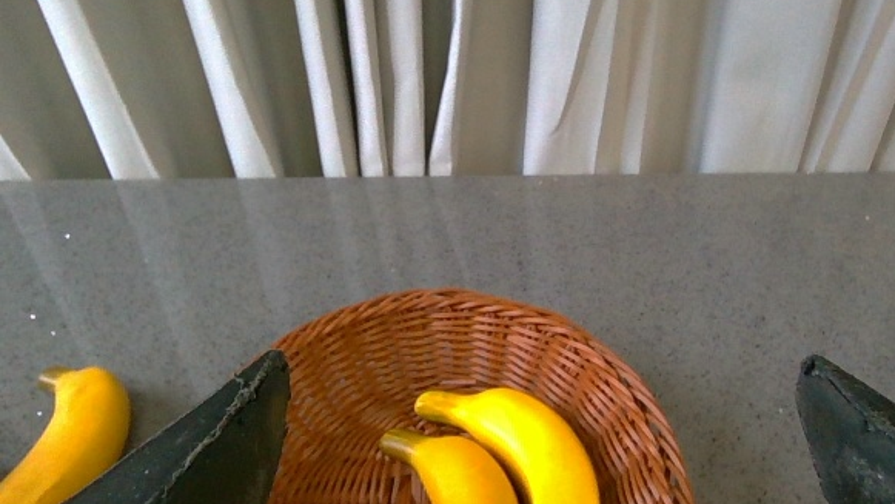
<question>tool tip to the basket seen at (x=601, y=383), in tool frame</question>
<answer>49 millimeters right, 163 millimeters down and 168 millimeters forward from the fingertips.</answer>
